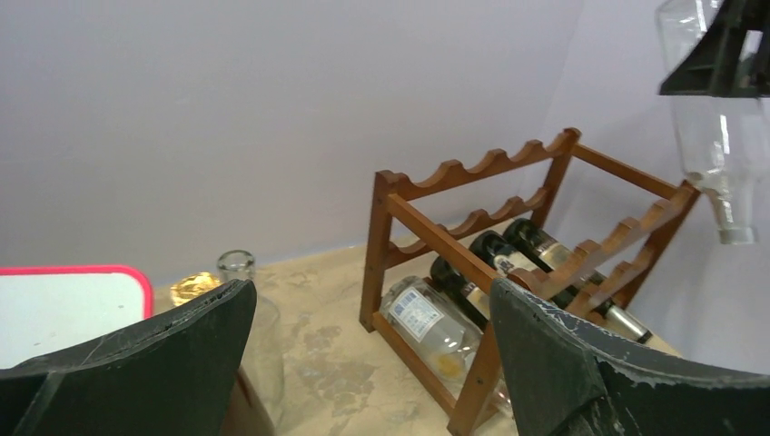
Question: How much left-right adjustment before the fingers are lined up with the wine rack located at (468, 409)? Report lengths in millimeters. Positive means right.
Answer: 97

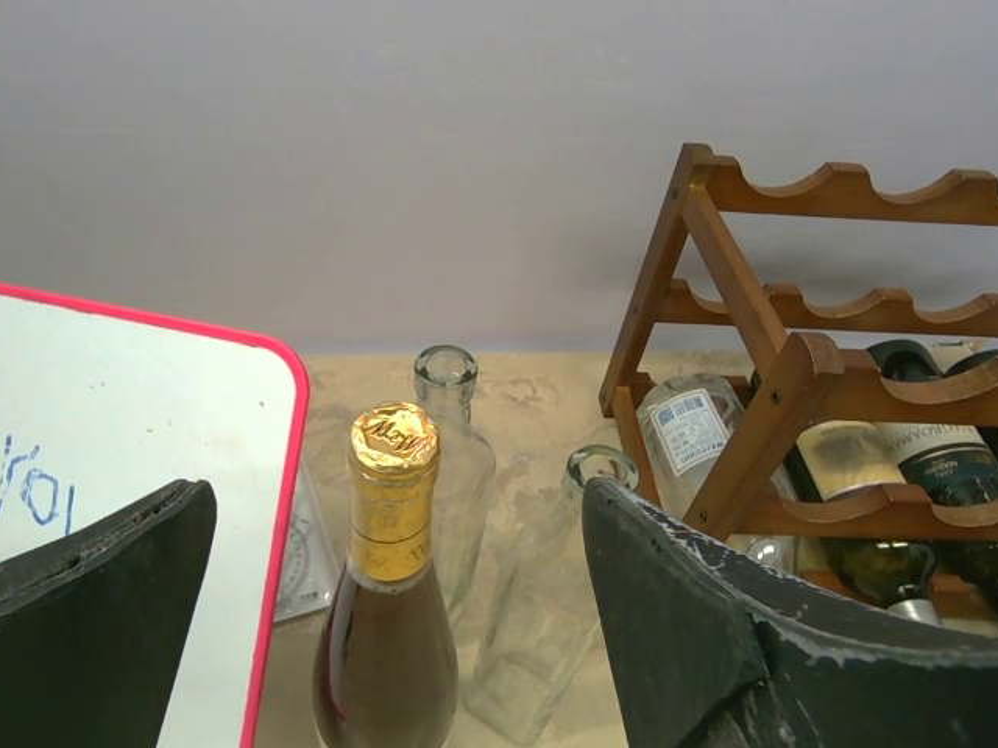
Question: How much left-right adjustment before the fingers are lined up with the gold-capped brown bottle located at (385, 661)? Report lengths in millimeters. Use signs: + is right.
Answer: -10

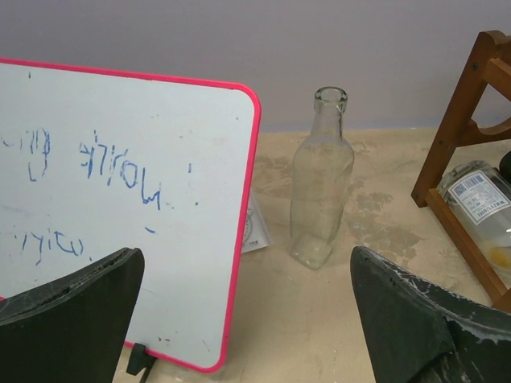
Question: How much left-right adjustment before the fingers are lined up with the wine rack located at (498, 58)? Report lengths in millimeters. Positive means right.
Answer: 260

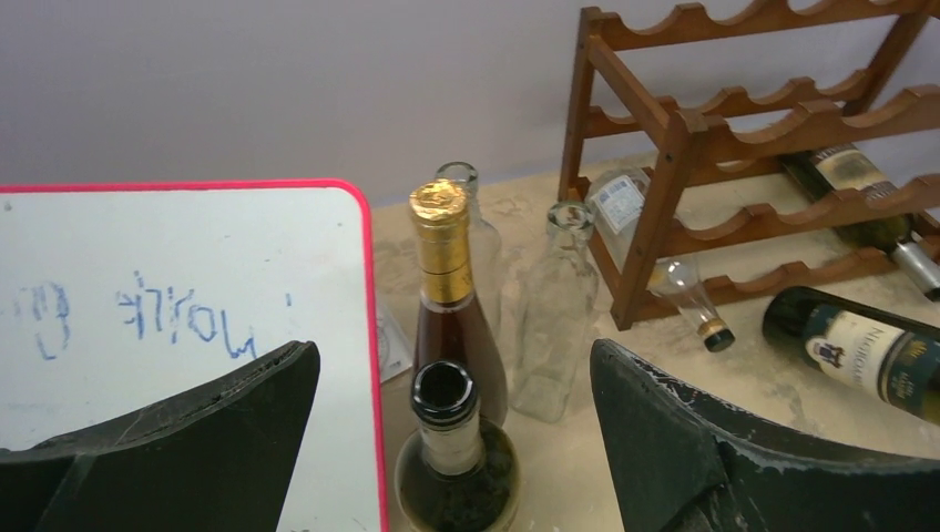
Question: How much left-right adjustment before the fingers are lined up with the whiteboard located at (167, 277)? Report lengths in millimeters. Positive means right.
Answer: -222

